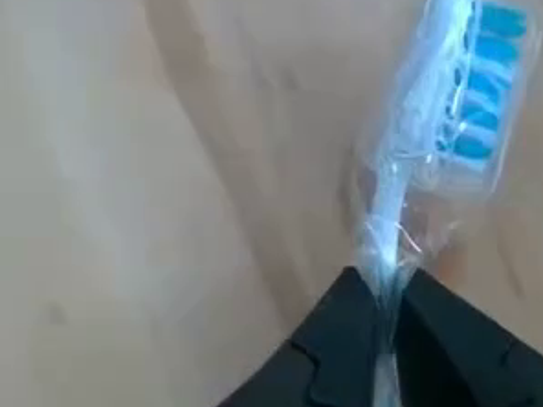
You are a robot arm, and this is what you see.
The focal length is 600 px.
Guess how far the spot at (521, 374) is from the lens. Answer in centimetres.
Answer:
6.4cm
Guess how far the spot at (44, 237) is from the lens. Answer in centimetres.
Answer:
14.9cm
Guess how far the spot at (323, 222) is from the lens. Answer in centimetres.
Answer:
12.9cm
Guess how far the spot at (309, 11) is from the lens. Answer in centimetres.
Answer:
13.1cm
